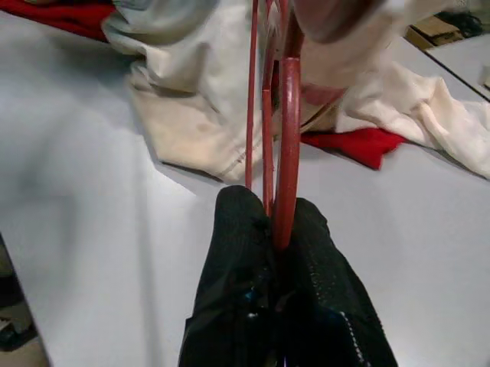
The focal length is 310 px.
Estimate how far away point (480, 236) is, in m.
0.325
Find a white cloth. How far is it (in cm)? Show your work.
Pixel: (395, 99)
Edge pixels: (411, 141), (431, 77)
Size in pixels = √((431 − 411)² + (141 − 77)²) = 67 px
Actual size ≈ 9.1 cm
Depth = focal length × actual size ÷ size in pixels = 310 × 9.1 ÷ 67 = 42.1 cm
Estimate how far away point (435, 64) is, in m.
0.565
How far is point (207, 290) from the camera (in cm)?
6.1
